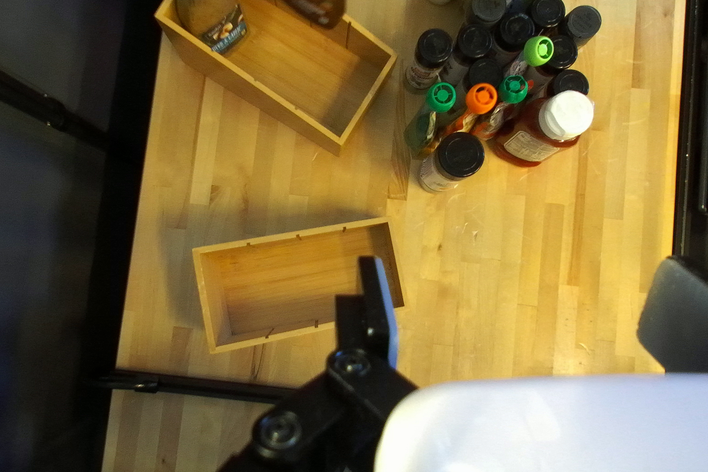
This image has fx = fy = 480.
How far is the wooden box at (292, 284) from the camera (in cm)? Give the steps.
Real span ≈ 26.2 cm
Opposite edges: (200, 301), (396, 267)
Apparent span = √((396 − 200)² + (301 − 267)²) = 199 px
Depth = focal length × real span ÷ apparent span = 480 × 26.2 ÷ 199 = 63.2 cm
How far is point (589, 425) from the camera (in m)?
0.072
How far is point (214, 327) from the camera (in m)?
0.573
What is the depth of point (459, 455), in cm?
6.9
